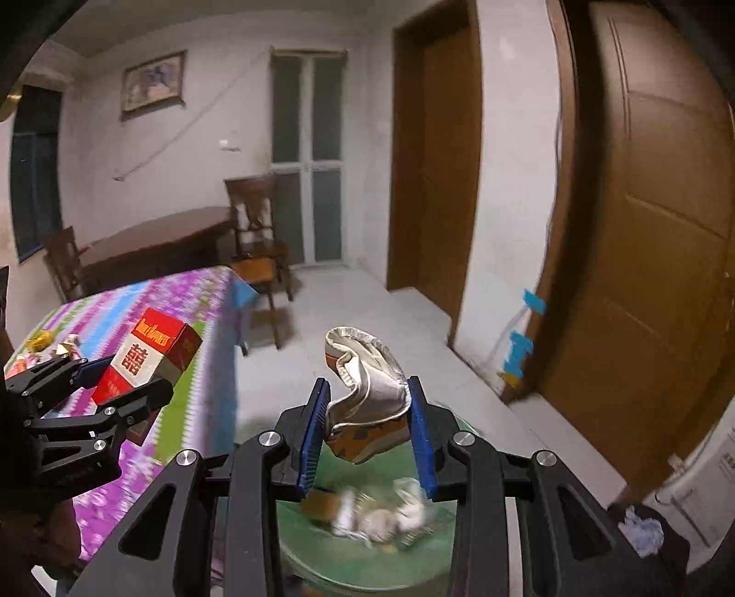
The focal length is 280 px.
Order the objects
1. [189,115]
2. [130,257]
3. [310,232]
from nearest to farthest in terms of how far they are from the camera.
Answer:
[130,257] < [189,115] < [310,232]

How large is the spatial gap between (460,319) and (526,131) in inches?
39.62

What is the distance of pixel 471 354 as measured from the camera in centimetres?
141.9

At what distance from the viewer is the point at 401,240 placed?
82.49 inches

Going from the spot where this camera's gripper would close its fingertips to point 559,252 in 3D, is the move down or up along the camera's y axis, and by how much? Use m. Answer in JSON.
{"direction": "up", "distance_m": 0.253}

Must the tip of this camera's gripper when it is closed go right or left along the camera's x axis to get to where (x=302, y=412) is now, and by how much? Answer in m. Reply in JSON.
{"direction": "left", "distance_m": 0.025}

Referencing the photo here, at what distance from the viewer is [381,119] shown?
180.9 centimetres

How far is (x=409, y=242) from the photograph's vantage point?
212.5 centimetres

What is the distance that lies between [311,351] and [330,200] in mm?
1488

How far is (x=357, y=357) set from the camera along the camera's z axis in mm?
111

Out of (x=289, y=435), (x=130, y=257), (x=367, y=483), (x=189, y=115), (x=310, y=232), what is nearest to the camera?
(x=289, y=435)

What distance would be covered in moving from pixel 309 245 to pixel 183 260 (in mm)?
1295

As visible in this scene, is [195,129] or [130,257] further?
[195,129]

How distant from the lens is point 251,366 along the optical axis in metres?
1.430

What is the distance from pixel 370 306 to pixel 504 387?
1140mm

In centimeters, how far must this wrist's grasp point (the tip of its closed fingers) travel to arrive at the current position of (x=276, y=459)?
6.4

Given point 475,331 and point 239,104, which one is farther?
point 239,104

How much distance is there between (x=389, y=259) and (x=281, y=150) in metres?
1.316

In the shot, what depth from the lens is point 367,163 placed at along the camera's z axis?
7.239 ft

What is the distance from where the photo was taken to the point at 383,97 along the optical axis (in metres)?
1.709

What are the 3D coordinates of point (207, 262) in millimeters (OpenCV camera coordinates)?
(-1203, -380, 1865)

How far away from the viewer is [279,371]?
141.6 cm

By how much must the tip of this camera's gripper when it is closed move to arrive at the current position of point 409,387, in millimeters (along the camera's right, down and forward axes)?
(17, -5, -16)

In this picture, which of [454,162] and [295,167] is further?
[295,167]

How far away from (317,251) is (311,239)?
0.428 ft

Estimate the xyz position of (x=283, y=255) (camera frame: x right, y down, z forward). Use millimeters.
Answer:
(-603, -413, 1933)

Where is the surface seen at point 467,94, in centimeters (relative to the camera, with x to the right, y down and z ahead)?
(59.1, -128.4, 121.0)
